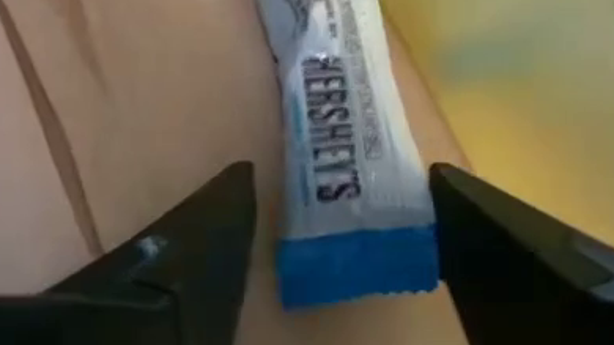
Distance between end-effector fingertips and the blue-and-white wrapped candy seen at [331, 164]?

about 1.1 centimetres

